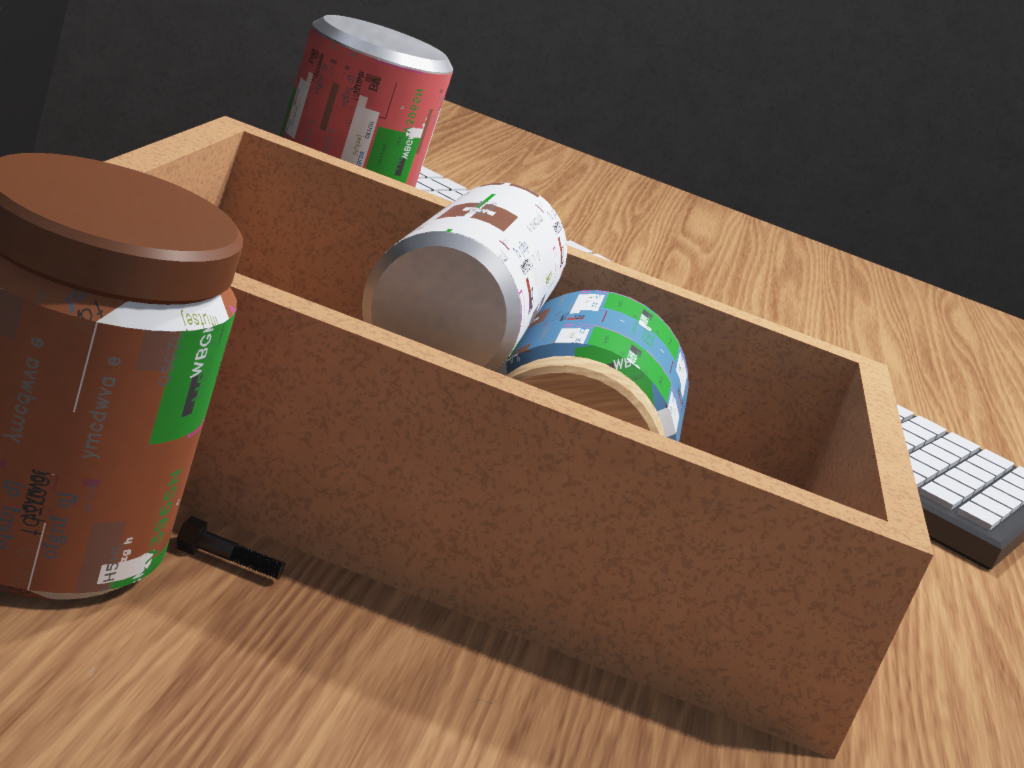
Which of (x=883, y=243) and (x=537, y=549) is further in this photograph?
(x=883, y=243)

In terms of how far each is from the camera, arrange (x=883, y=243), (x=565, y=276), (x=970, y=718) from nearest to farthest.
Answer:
(x=970, y=718) < (x=565, y=276) < (x=883, y=243)

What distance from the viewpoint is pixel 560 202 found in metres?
1.07

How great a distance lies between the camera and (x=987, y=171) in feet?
13.88

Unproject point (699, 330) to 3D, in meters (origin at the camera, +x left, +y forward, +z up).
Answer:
(-0.078, 0.637, 0.022)

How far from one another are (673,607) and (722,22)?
3624mm

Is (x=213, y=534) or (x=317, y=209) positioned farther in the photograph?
(x=317, y=209)

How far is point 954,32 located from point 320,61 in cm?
369.0

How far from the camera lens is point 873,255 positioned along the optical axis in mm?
4271

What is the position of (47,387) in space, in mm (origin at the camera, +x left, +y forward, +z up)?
(116, 385, -1)

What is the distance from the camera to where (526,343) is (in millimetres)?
542

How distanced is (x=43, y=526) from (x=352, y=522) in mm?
109

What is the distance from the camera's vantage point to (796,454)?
646 mm

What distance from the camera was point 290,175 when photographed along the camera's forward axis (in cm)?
64.7

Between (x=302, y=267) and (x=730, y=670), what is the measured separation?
278 millimetres

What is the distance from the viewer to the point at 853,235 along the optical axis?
13.895 feet

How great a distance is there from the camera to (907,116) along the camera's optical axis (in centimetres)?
412.2
